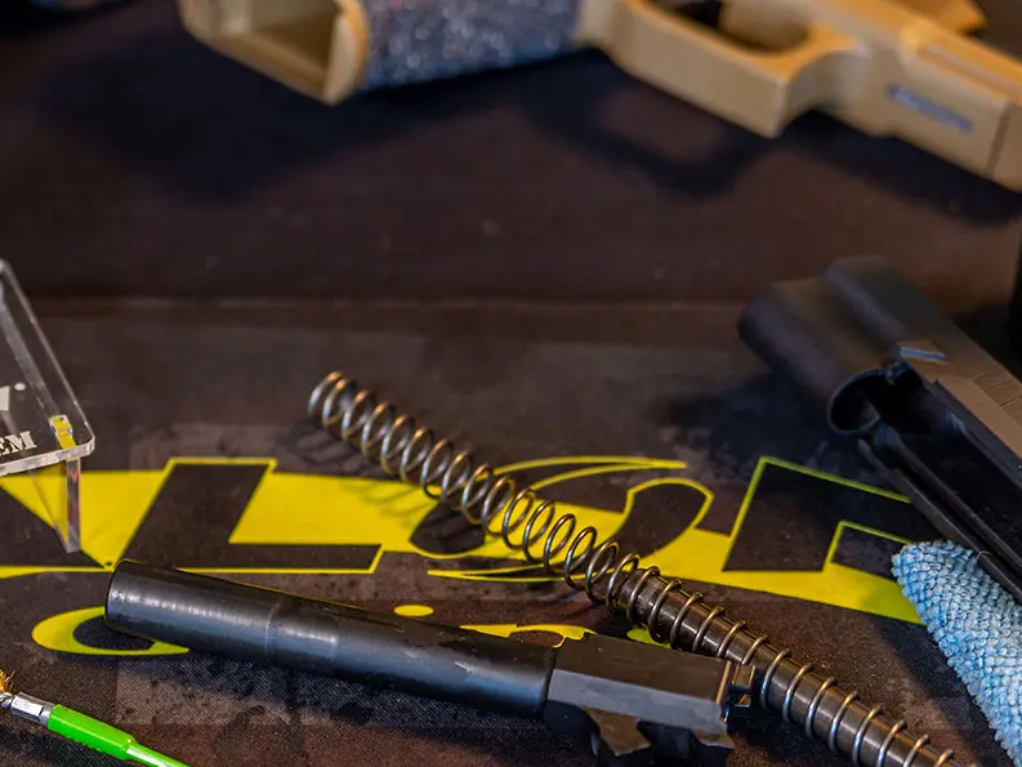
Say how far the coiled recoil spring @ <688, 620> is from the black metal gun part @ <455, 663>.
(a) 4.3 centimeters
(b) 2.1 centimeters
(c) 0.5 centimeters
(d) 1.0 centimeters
(a) 4.3 centimeters
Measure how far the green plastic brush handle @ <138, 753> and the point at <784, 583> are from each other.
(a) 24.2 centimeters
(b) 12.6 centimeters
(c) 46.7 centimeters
(b) 12.6 centimeters
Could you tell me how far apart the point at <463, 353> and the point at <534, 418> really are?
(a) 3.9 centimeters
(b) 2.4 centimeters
(b) 2.4 centimeters
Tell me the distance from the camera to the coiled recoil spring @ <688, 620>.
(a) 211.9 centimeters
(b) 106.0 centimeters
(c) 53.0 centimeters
(c) 53.0 centimeters
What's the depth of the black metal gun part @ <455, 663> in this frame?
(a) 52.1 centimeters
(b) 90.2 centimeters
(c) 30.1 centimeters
(a) 52.1 centimeters
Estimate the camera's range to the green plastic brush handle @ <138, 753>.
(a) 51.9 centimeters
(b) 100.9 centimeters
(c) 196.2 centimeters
(a) 51.9 centimeters
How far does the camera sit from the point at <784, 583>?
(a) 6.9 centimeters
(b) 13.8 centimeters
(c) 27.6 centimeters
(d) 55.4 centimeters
(d) 55.4 centimeters
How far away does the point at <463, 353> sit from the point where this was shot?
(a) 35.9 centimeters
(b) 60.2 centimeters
(b) 60.2 centimeters
